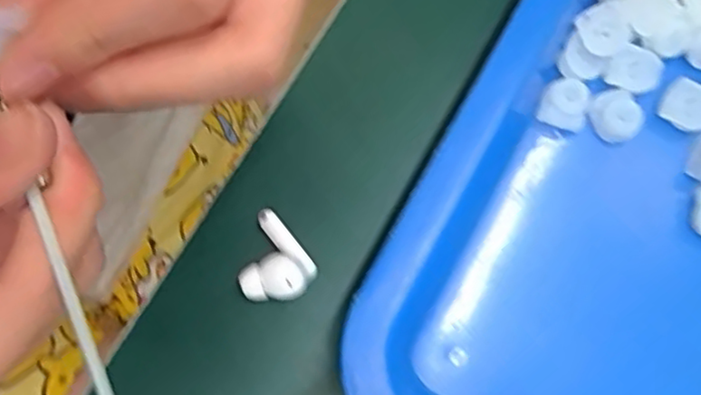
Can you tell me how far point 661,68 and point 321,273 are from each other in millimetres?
147

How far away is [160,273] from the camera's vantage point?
16.06 inches

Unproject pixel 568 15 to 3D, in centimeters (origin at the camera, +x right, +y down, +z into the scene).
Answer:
(8.1, -6.7, 24.1)

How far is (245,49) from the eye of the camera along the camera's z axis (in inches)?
5.46

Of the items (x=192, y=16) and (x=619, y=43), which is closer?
(x=192, y=16)

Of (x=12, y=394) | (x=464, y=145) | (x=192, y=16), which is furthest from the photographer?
(x=12, y=394)

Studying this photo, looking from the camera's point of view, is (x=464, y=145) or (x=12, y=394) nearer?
(x=464, y=145)

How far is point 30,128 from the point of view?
0.12m

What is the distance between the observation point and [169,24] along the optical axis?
4.92 inches

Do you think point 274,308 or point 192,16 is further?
point 274,308

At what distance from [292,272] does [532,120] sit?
10.5 cm

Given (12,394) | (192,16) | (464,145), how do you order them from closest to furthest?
(192,16)
(464,145)
(12,394)

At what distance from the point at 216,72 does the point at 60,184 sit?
3.9cm

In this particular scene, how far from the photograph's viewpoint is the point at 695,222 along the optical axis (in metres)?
0.23

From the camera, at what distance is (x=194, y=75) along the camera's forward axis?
0.14m

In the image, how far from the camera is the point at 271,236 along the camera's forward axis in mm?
226

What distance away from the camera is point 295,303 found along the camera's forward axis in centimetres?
22.7

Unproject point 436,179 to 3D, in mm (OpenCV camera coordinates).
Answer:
(28, -6, 213)

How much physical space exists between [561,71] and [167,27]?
16.5 cm

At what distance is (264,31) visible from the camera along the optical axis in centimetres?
14.0

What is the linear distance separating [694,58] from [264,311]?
186mm

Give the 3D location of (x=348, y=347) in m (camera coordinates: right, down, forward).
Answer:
(-0.001, 0.044, 0.192)

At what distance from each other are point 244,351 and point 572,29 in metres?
0.17
